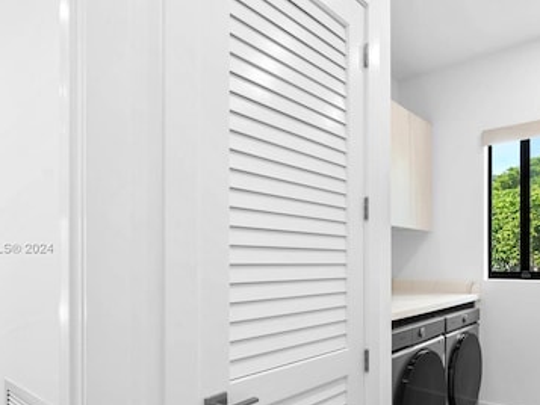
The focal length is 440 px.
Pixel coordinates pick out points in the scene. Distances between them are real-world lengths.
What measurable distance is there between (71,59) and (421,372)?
1.77 m

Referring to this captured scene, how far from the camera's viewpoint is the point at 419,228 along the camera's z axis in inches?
119

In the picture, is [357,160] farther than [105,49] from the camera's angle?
Yes

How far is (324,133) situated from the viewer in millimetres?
1488

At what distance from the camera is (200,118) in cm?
111

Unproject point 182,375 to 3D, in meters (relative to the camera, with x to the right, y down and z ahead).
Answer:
(-0.19, 0.39, 1.00)

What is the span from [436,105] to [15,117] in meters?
2.70

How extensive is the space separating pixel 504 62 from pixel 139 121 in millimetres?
2779

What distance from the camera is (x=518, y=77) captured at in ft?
9.31

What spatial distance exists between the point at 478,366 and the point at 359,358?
4.76ft

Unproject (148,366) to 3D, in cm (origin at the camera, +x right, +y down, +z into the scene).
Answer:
(-25, 35, 97)

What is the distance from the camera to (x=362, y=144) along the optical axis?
1.65 metres

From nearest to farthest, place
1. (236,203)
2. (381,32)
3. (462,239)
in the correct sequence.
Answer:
(236,203), (381,32), (462,239)

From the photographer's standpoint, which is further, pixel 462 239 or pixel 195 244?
pixel 462 239

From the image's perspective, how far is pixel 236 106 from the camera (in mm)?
1215

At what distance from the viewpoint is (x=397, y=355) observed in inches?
71.3

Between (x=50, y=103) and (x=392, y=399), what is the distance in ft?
5.21

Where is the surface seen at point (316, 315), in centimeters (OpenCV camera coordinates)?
(15, 37, 139)

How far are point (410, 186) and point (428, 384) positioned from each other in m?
1.38

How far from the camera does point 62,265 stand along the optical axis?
99 cm

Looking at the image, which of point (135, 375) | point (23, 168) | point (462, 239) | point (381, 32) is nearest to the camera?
point (135, 375)

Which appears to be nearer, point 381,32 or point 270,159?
point 270,159

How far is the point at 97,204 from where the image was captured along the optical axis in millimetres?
952
